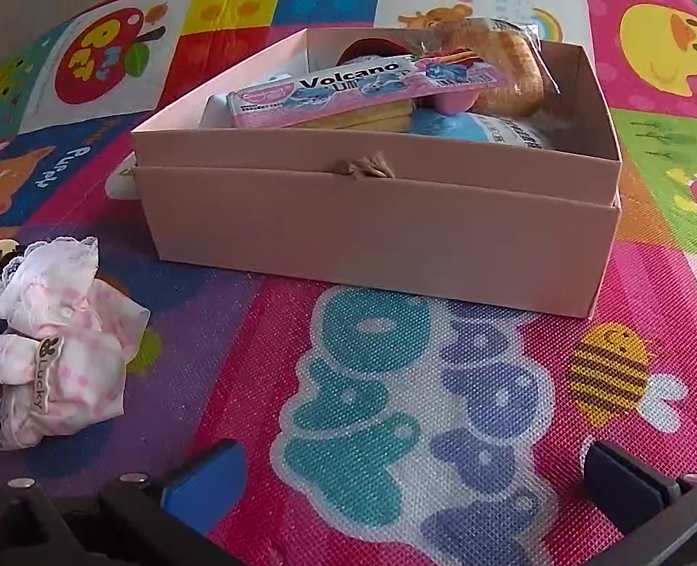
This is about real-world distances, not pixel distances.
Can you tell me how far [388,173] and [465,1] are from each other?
0.349 metres

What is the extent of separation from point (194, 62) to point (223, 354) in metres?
0.371

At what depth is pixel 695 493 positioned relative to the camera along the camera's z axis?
0.235 feet

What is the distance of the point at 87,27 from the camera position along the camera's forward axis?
0.511 m

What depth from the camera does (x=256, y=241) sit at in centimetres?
21.5

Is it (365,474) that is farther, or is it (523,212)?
(523,212)

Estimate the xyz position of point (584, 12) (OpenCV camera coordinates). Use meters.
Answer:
(0.211, -0.260, 0.406)

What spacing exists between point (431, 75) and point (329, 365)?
0.441ft

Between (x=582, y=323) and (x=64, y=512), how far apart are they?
183 mm

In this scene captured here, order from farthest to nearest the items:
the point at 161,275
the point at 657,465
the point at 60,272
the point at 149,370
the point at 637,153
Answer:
1. the point at 637,153
2. the point at 161,275
3. the point at 149,370
4. the point at 60,272
5. the point at 657,465

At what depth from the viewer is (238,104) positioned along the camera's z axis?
0.213 m

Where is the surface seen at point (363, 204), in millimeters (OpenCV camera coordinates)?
(5, -28, 188)

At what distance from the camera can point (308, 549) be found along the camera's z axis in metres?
0.131

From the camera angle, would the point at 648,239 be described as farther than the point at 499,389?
Yes

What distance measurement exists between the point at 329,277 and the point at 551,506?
12.5cm

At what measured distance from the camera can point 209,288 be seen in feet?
0.740

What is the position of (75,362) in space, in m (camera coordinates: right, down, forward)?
(-0.093, 0.025, 0.158)

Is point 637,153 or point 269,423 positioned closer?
point 269,423

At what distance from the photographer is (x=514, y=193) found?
16.6 centimetres

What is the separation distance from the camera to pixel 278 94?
0.716 ft

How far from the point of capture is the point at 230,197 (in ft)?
0.671

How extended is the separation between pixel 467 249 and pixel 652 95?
0.319 metres

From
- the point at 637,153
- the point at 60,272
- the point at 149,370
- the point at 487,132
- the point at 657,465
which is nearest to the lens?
the point at 657,465
